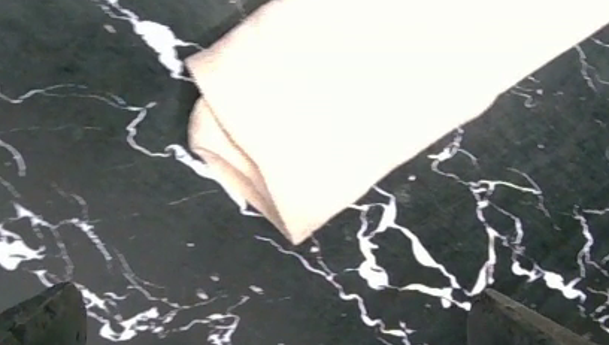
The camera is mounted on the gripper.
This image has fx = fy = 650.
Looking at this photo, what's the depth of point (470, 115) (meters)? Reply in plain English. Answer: Point (470, 115) has a depth from the camera of 0.300 m.
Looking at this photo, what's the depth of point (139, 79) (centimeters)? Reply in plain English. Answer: Point (139, 79) has a depth from the camera of 28.3 cm.
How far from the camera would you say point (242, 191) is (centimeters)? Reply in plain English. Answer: The camera is separated from point (242, 191) by 31.0 cm.
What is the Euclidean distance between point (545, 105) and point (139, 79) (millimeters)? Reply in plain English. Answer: Point (545, 105) and point (139, 79) are 199 mm apart.
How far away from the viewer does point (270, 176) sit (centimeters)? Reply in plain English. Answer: From the lens, point (270, 176) is about 27.8 cm away.
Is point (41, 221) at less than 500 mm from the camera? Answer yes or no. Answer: Yes
